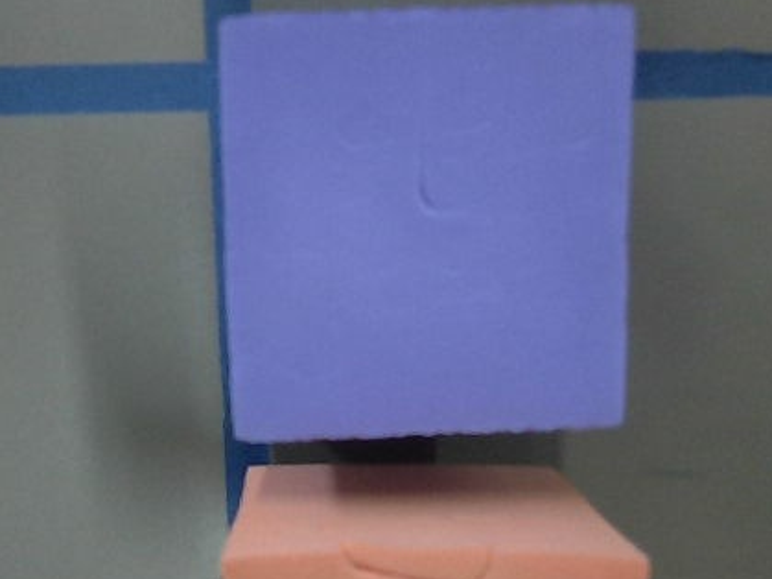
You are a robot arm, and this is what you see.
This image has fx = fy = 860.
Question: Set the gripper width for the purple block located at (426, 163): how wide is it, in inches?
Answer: Approx. 2.2 inches.

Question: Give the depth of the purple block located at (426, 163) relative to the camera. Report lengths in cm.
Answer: Approx. 12.1 centimeters.

